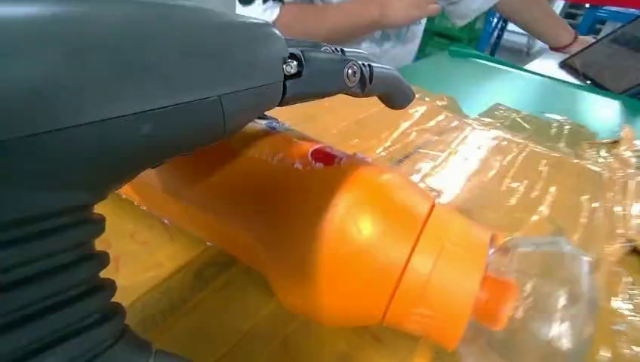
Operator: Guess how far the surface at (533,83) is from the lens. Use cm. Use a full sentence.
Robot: From where the picture was taken, the surface at (533,83) is about 48.2 cm away.
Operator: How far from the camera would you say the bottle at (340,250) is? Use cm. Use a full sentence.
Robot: The camera sees the bottle at (340,250) at a depth of 10.5 cm.
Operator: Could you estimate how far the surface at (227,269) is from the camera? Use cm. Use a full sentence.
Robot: The distance between the lens and the surface at (227,269) is 17.1 cm.
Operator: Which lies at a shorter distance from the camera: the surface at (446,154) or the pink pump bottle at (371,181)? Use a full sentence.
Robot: This image doesn't seem to have a pink pump bottle in it.
